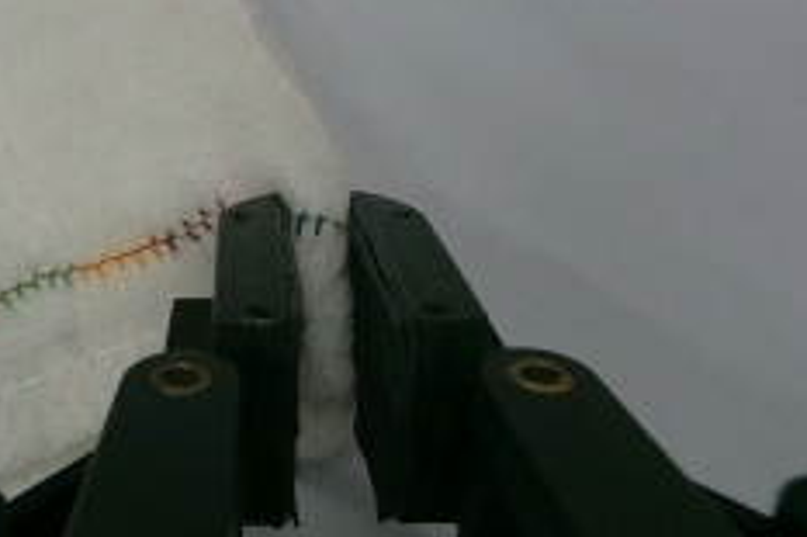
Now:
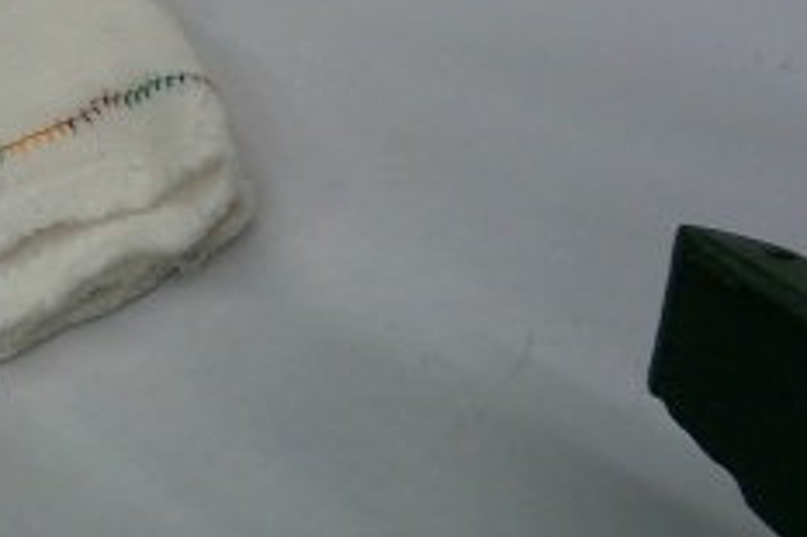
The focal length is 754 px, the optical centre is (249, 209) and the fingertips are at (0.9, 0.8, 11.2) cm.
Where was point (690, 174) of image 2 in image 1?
out of view
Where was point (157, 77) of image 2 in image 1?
[294, 193]
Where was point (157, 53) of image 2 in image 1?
[293, 154]
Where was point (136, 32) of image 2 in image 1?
[262, 116]
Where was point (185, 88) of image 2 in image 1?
[336, 216]
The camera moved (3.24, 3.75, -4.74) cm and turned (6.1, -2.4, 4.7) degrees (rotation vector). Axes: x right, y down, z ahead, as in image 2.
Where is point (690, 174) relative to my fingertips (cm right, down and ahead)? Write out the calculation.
In image 1: out of view, so can't triangulate
Depth by eye ~ 14.2 cm
Right of the camera = (x - centre x) * depth / focal length = (690 - 249) * 14.2 / 754 = 8.3 cm
Down from the camera = (y - centre y) * depth / focal length = (174 - 209) * 14.2 / 754 = -0.7 cm
From the fingertips = (right, down, depth) - fingertips = (8.3, -0.7, 14.2) - (0.9, 0.8, 11.2) = (7.4, -1.5, 3.0) cm
Between the fingers? no
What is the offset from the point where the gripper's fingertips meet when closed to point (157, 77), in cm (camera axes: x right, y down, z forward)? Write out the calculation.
In image 1: (294, 193)
Lens distortion: small
Corrected for the turn = (294, 193) rotated by (-6.1, 2.4, -4.7) degrees = (328, 268)
Shift in y = 268 - 77 = 191 px
Pixels from centre = 268 - 209 = 59 px
Depth = (focal length * move down - pixels from centre * move ahead) / shift = (754 * 3.75 - 59 * (-4.74)) / 191 = (2827.5 - (-279.66)) / 191 = 3107.16 / 191 = 16.3 cm
Right of the camera = (x - centre x) * depth / focal length = (157 - 249) * 16.3 / 754 = -2.0 cm
Down from the camera = (y - centre y) * depth / focal length = (77 - 209) * 16.3 / 754 = -2.9 cm
From the fingertips = (right, down, depth) - fingertips = (-2.0, -2.9, 16.3) - (0.9, 0.8, 11.2) = (-2.9, -3.7, 5.1) cm
Between the fingers? no
